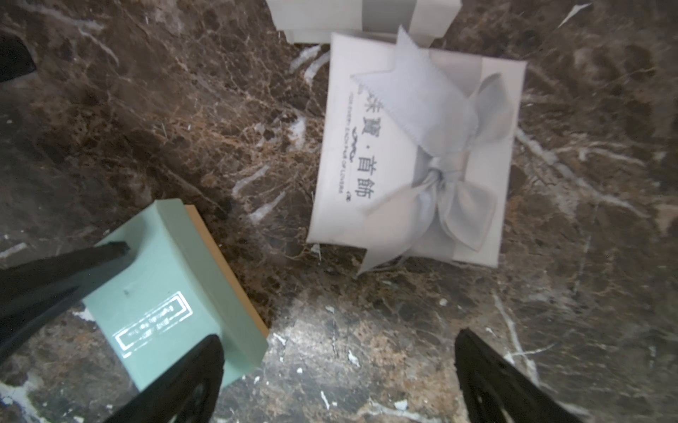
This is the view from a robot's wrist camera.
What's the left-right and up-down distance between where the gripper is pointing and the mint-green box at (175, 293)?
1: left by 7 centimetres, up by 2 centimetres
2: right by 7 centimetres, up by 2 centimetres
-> 1
